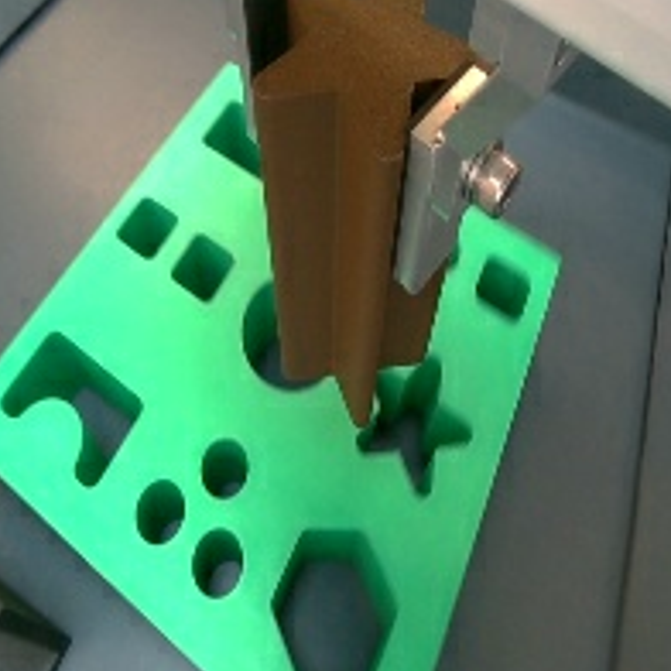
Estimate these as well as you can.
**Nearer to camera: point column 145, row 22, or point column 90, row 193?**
point column 90, row 193

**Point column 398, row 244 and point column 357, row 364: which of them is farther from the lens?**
point column 357, row 364

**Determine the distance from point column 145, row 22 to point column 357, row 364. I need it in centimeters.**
37.9 cm

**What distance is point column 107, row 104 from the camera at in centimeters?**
39.8 cm

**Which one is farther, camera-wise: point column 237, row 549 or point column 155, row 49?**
point column 155, row 49

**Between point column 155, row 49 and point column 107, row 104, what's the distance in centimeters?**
5.8 cm

